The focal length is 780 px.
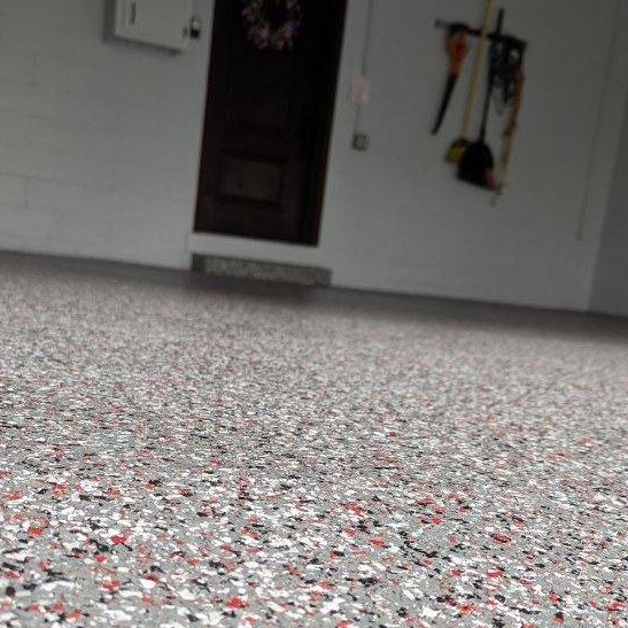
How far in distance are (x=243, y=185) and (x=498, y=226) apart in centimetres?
232

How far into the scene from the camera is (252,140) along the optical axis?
605 centimetres

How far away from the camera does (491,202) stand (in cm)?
685

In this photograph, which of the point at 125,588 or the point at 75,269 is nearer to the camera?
the point at 125,588

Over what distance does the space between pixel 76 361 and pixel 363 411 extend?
430 millimetres

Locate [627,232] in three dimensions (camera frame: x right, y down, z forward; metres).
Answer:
(2.79, -0.71, 7.21)

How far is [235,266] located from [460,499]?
483cm

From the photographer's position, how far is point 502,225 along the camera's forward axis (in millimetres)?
6944

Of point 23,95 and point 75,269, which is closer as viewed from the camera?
point 75,269

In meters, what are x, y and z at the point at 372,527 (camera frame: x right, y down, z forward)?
(0.04, 0.16, 0.57)

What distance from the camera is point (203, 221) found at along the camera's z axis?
5.87 m

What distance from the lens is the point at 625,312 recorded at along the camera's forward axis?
7.07 metres

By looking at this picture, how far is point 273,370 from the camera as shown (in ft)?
4.35

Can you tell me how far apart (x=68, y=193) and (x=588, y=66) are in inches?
182

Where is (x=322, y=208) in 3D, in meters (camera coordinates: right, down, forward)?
(0.06, -0.81, 6.17)

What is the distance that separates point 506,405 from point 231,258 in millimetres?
4382

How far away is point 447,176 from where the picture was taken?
6635mm

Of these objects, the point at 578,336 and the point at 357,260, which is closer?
the point at 578,336

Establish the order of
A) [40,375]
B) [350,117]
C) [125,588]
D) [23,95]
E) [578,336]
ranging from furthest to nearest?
[350,117] > [23,95] > [578,336] > [40,375] > [125,588]

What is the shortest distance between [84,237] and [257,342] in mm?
4087

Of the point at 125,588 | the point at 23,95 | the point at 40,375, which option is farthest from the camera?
the point at 23,95

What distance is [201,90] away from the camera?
569 centimetres

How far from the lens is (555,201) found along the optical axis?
7.17m
